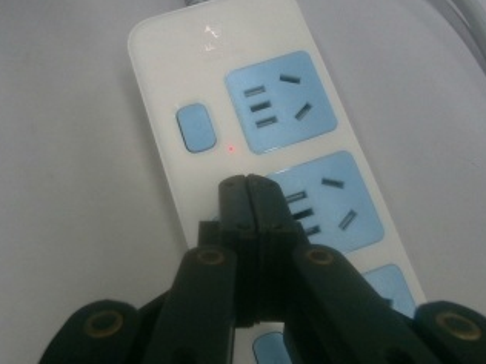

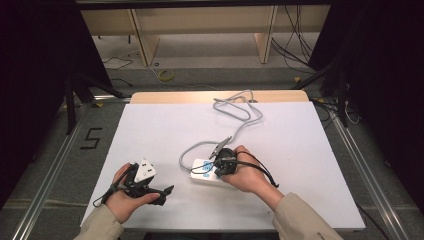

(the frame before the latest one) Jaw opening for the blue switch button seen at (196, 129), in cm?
1.2
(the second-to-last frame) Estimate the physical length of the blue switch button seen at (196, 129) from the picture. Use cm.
1.9
